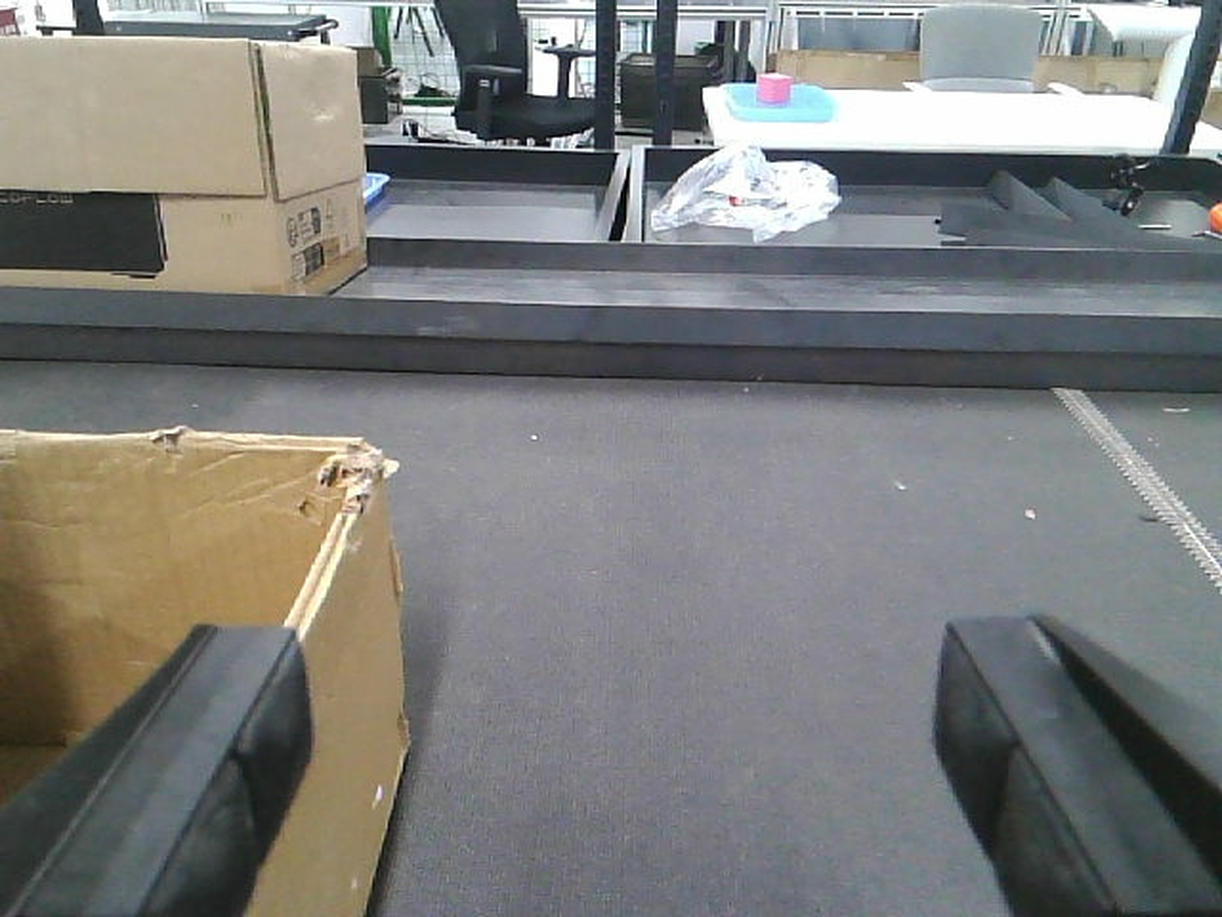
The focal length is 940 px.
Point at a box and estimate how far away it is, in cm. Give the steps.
Pixel: (172, 163)
Edge pixels: (183, 39), (183, 289)
Span in pixels = 289 - 39 = 250 px
Physical span ≈ 22.8 cm
Depth = focal length · physical span / span in pixels = 940 · 22.8 / 250 = 85.7 cm
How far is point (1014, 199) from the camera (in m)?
1.661
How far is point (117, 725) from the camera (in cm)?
8.7
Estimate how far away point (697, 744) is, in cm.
52.2
